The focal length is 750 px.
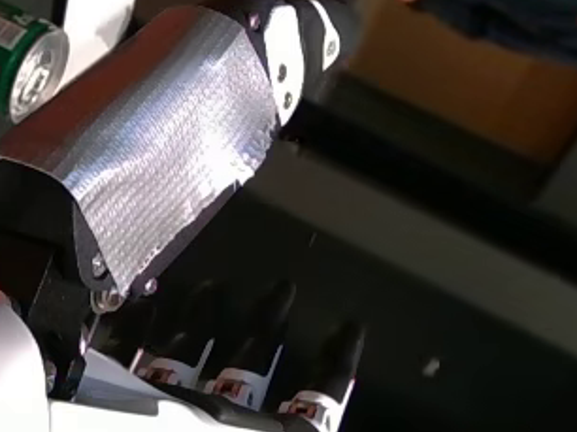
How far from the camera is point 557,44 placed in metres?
1.473

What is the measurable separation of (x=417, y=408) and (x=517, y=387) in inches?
14.20

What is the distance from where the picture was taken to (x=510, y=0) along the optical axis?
1444 mm

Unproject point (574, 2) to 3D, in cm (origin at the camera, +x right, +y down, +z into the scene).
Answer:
(51.9, -39.2, 139.6)

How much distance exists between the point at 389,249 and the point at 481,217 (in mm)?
1581

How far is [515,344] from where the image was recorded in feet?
8.086

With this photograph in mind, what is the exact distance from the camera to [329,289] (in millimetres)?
2599

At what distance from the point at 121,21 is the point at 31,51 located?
458 millimetres

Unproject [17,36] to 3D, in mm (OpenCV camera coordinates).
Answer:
(-121, -80, 318)

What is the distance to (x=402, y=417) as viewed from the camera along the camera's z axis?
9.035 feet

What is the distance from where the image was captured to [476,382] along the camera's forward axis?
257.8 centimetres

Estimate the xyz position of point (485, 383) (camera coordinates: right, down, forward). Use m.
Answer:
(0.645, 0.554, 2.571)

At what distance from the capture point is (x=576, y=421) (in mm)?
2521

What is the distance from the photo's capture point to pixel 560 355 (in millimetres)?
2433

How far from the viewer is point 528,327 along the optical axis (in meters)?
2.400
